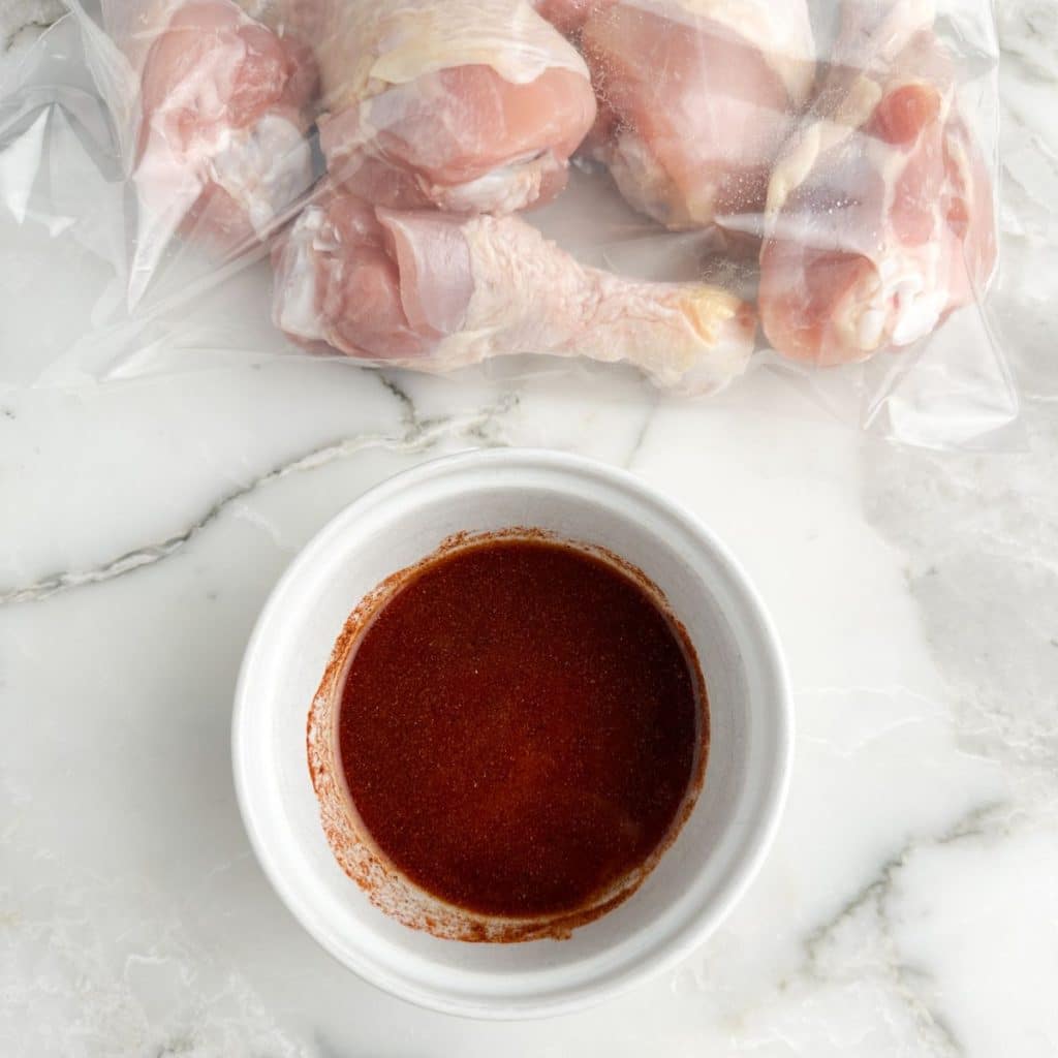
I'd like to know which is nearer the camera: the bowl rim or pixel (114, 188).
The bowl rim.

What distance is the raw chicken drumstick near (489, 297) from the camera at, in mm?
Approximately 390 millimeters.

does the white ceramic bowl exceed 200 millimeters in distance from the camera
Yes.

